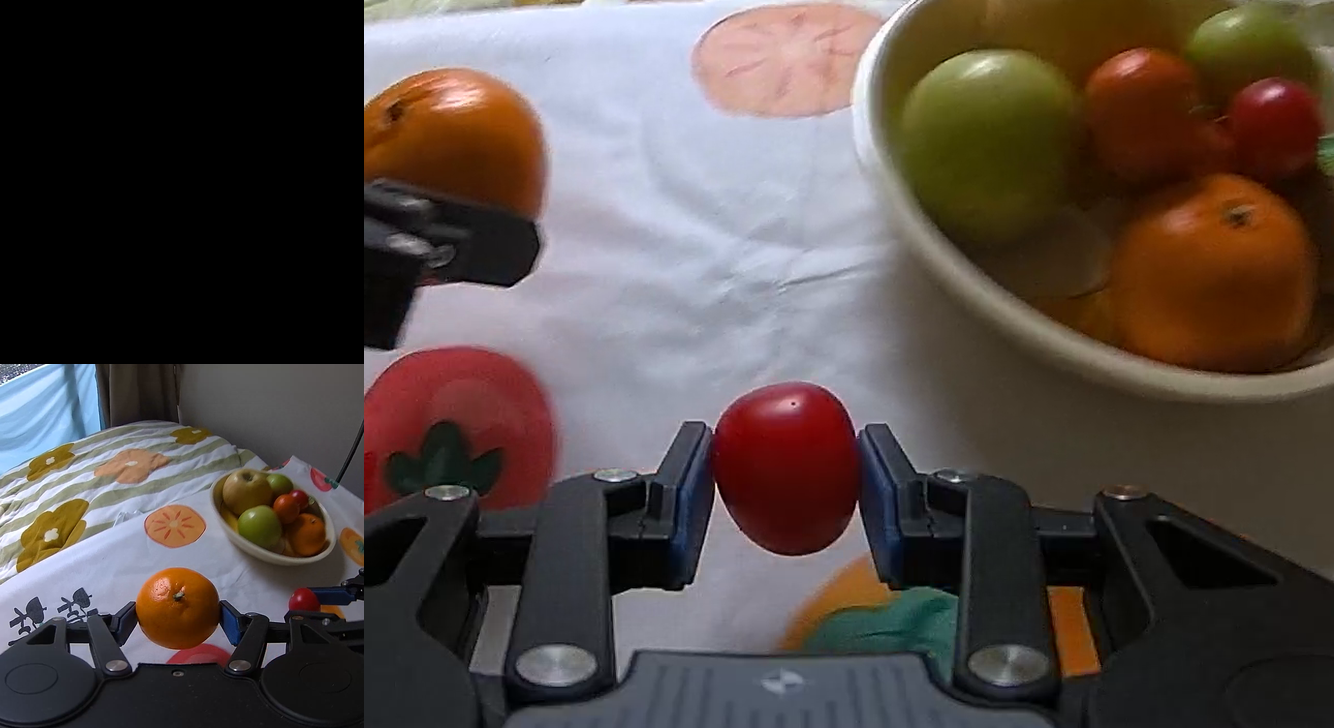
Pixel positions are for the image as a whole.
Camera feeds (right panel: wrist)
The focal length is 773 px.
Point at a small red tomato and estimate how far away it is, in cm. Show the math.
Position in the image: (787, 466)
Edge pixels: (767, 388), (809, 554)
Size in the image = sqrt((809 - 767)^2 + (554 - 388)^2) = 171 px
True size ≈ 3.1 cm
Depth = focal length * true size / size in the image = 773 * 3.1 / 171 = 14.0 cm
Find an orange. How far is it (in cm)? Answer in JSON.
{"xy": [444, 135], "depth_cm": 16.7}
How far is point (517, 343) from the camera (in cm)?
22.8
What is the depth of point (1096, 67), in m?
0.225
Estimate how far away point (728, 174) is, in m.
0.266
